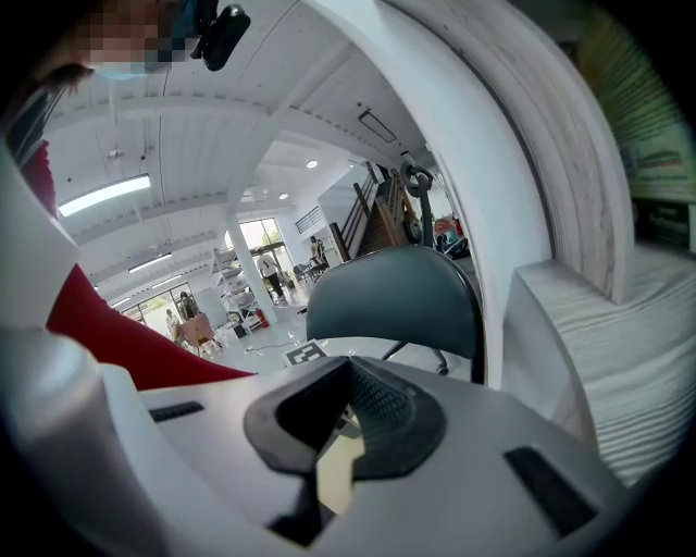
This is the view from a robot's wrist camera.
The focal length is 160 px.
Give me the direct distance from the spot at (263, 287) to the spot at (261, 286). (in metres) About 0.05 metres.
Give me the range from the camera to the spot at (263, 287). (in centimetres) Estimated at 319 centimetres.
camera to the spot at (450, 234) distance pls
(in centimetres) That's 177 centimetres.
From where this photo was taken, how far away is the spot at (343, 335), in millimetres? Close to 402 millimetres.
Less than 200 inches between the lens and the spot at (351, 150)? Yes.
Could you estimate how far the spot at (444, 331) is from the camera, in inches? Somewhere near 9 inches.
